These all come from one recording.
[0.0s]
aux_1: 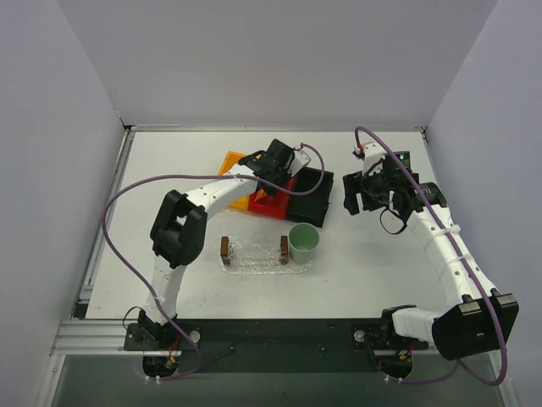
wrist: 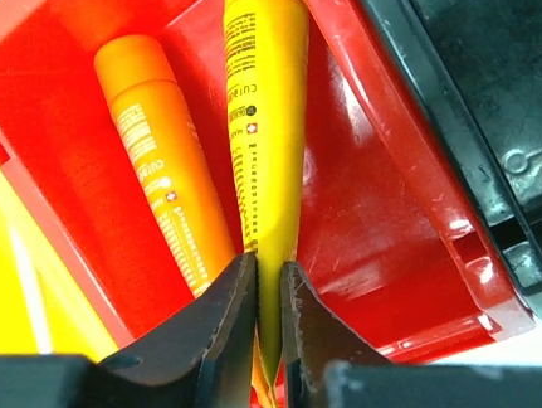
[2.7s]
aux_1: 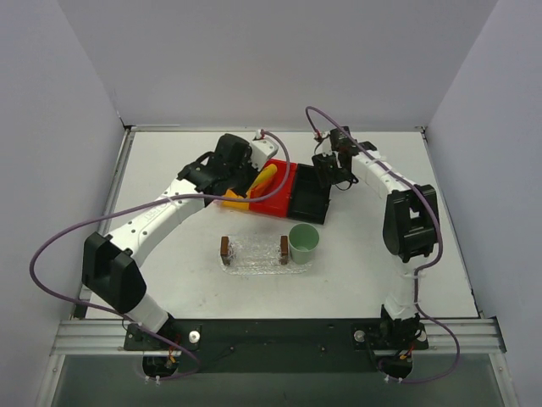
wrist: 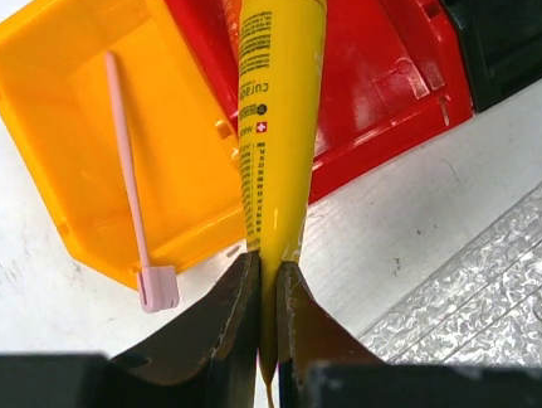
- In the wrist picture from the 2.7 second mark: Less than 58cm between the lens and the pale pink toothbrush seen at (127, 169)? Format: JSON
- {"result": true}
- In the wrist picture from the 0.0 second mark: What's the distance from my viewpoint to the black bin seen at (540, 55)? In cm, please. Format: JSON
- {"result_cm": 17.3}
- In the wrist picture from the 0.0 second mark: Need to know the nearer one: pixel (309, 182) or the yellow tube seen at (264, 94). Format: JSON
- {"result": "yellow tube seen at (264, 94)"}
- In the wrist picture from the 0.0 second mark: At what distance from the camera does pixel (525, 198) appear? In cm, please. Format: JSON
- {"result_cm": 18.6}
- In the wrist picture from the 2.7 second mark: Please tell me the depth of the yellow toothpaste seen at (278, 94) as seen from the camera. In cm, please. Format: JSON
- {"result_cm": 15.0}
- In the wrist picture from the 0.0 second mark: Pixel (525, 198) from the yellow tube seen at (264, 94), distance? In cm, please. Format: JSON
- {"result_cm": 11.2}
